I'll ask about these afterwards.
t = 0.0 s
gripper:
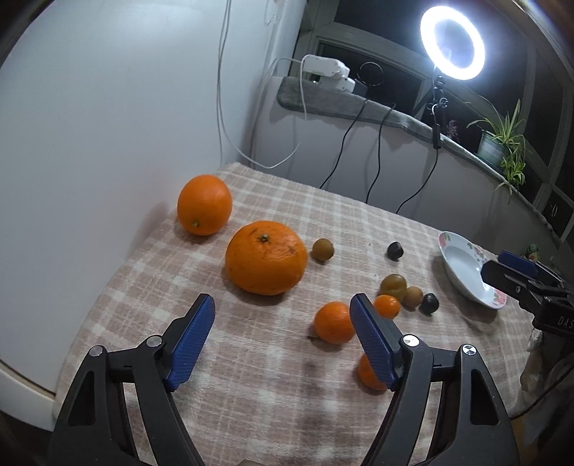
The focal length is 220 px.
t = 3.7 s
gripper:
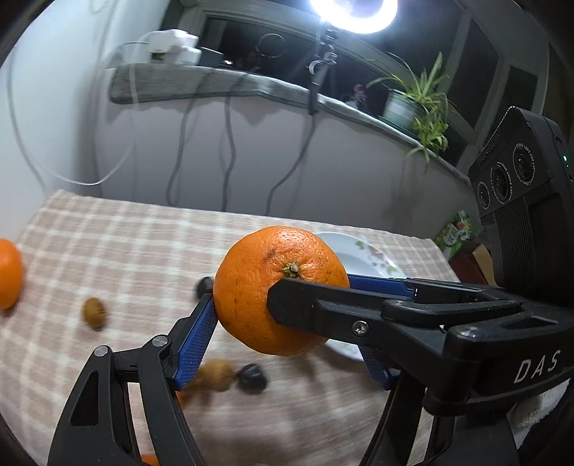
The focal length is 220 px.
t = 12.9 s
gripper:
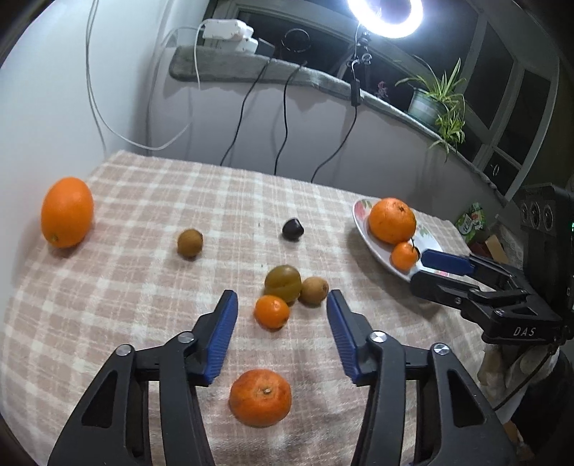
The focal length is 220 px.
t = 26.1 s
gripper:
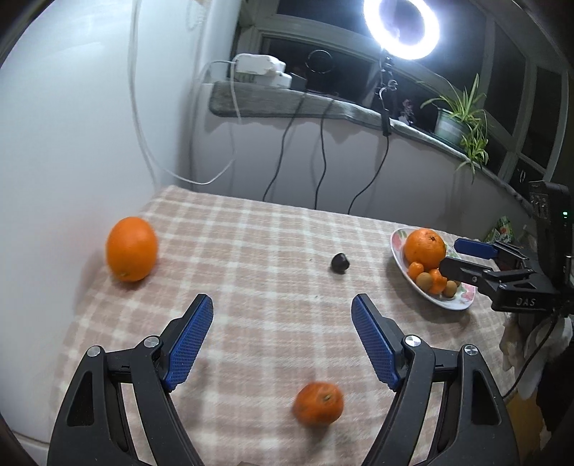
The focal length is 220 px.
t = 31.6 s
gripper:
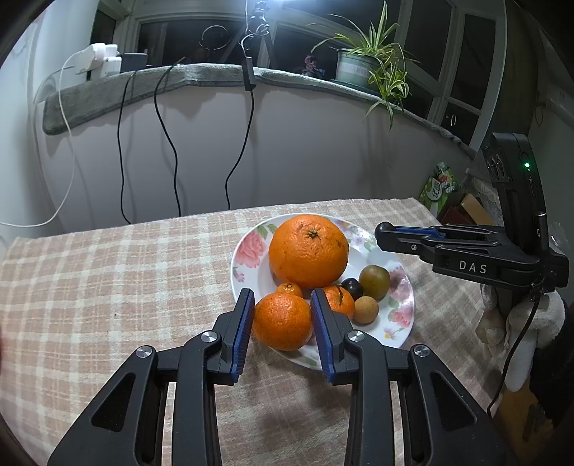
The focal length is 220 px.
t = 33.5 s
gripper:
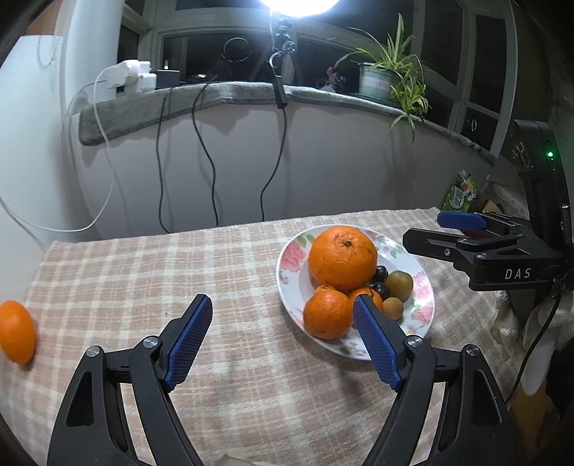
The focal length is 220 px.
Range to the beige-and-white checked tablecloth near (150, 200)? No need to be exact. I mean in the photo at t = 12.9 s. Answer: 9 inches
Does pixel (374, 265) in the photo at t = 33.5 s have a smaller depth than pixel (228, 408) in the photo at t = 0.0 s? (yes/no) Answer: no
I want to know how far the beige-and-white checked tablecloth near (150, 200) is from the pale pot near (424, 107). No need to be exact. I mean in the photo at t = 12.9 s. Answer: 29 inches
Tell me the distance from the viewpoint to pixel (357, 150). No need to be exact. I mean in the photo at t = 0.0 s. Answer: 20 inches
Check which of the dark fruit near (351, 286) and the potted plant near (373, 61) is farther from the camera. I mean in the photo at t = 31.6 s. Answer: the potted plant
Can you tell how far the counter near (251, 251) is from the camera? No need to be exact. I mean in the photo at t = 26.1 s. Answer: 11 inches
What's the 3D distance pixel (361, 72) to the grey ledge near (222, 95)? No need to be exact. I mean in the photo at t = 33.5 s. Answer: 16 inches
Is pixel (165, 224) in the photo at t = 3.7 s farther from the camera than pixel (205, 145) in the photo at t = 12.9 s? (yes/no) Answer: no
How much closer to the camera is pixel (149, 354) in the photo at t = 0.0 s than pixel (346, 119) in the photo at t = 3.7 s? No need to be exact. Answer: 14 inches
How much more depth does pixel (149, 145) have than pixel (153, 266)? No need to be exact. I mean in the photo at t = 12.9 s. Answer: 10 inches
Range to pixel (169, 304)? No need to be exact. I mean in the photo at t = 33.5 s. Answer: 8 inches
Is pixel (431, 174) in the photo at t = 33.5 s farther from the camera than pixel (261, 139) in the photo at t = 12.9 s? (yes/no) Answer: yes
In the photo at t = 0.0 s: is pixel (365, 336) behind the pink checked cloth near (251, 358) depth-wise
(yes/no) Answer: no
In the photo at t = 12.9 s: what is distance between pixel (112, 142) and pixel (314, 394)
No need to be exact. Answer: 18 inches
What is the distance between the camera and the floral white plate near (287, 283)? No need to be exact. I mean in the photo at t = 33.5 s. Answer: 8 inches
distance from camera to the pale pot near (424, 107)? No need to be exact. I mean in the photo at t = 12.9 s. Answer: 19 inches
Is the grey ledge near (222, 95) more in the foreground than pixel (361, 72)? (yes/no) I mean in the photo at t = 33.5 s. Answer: yes
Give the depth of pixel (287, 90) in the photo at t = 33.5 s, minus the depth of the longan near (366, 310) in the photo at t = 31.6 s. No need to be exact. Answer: 7 inches
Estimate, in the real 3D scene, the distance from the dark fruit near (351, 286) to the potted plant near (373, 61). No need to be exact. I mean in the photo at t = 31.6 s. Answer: 21 inches
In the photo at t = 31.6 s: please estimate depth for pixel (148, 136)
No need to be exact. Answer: 12 inches
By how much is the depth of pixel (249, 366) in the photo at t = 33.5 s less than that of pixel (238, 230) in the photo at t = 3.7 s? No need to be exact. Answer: 5 inches
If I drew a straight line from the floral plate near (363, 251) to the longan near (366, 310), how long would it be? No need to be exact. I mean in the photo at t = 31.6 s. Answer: 3 inches
